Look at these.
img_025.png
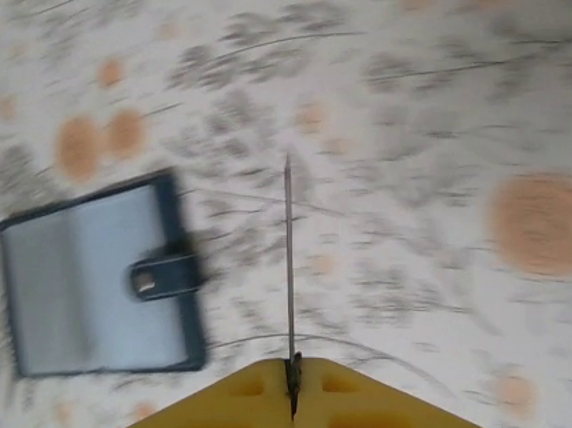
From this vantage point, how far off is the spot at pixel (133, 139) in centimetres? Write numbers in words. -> thirty centimetres
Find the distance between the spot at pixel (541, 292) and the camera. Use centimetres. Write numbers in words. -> twenty centimetres
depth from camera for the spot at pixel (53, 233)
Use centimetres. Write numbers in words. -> thirty-four centimetres
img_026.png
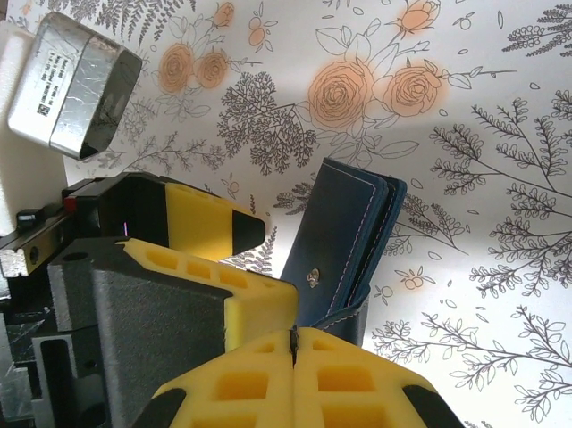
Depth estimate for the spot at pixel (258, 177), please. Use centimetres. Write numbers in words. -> twenty-three centimetres
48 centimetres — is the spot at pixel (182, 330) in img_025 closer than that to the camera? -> yes
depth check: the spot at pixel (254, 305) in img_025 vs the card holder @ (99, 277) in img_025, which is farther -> the card holder @ (99, 277) in img_025
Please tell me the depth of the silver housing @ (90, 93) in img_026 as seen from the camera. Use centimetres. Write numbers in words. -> twelve centimetres
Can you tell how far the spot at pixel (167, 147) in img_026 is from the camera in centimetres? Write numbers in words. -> twenty-eight centimetres
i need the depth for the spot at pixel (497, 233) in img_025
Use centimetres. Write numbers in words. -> twenty-one centimetres
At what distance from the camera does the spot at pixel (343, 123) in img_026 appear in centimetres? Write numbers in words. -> twenty centimetres
